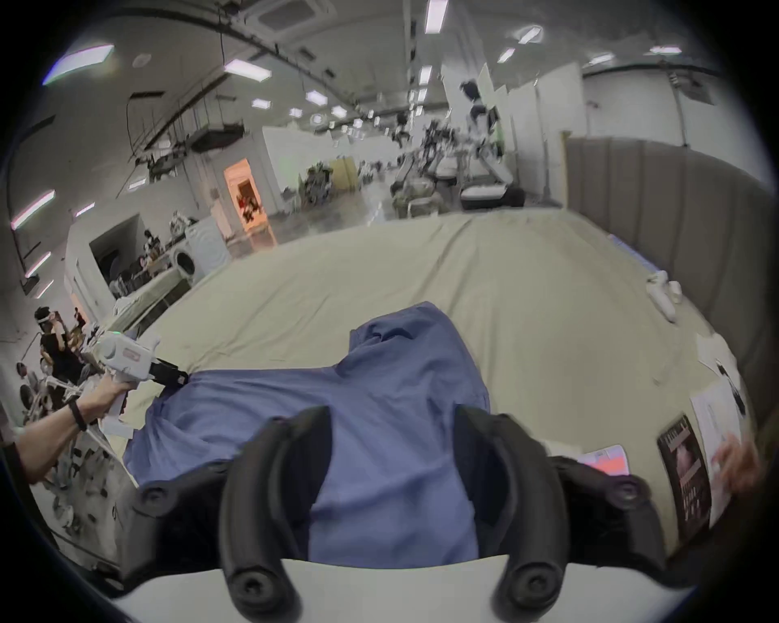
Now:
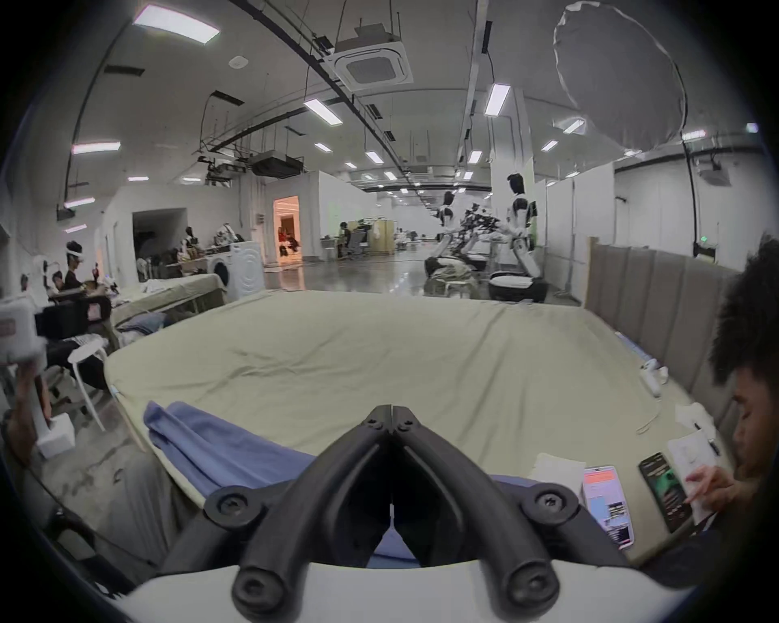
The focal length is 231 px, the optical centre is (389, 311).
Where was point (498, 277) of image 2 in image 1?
[469, 190]
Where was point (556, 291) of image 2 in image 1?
[534, 198]
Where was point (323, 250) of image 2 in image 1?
[286, 204]
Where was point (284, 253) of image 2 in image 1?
[249, 218]
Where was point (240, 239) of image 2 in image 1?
[193, 221]
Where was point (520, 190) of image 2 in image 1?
[476, 96]
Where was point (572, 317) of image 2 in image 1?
[553, 220]
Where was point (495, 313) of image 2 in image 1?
[460, 226]
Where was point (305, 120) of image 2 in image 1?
[233, 84]
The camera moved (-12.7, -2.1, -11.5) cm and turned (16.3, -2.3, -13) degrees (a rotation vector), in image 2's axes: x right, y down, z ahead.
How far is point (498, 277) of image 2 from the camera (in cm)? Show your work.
Same point in image 1: (469, 190)
Lens distortion: too large to triangulate
Depth ≈ 249.8 cm
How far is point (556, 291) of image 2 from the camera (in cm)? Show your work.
Same point in image 1: (534, 198)
Lens distortion: too large to triangulate
Depth ≈ 301.5 cm
